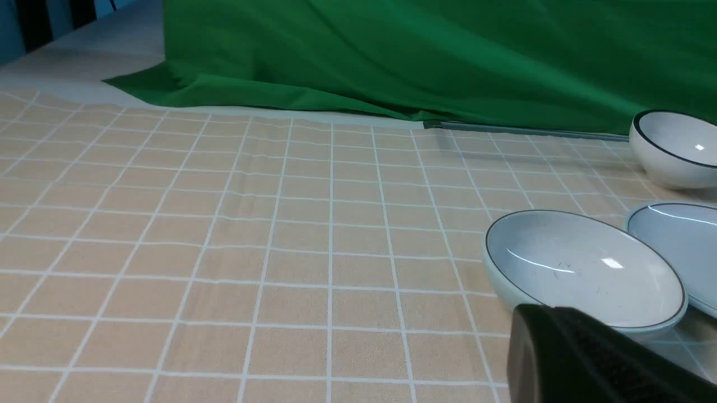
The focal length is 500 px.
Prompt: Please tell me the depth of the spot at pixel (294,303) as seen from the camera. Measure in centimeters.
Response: Looks like 33 centimeters.

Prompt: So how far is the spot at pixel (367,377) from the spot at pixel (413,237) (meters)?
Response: Close to 0.15 meters.

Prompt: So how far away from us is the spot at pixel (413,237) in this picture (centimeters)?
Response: Approximately 41 centimeters.

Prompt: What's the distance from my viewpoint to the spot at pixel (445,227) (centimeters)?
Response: About 43 centimeters from the camera.

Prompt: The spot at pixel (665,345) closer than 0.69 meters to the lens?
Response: Yes

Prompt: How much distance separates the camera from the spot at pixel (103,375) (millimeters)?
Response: The spot at pixel (103,375) sits about 273 millimeters away.

